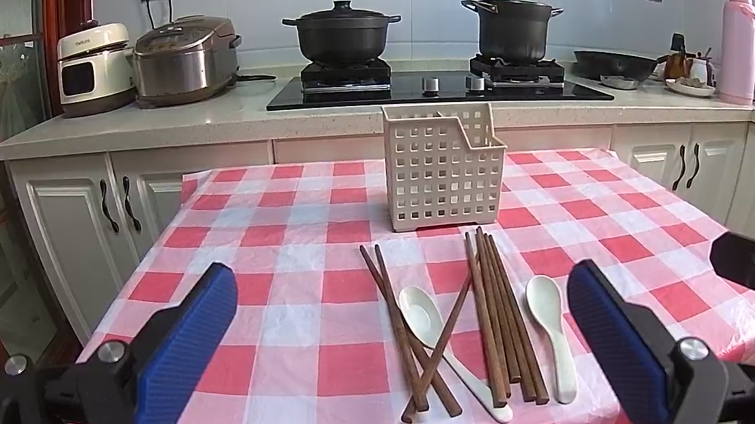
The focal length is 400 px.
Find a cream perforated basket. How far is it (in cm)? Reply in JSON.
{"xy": [440, 169], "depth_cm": 48.2}
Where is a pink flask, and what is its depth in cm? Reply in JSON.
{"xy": [739, 45], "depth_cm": 86.2}
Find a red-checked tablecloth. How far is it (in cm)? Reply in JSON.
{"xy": [288, 311], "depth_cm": 35.5}
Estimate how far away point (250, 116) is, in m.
0.736
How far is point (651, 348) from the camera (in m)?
0.070
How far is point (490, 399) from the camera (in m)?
0.253
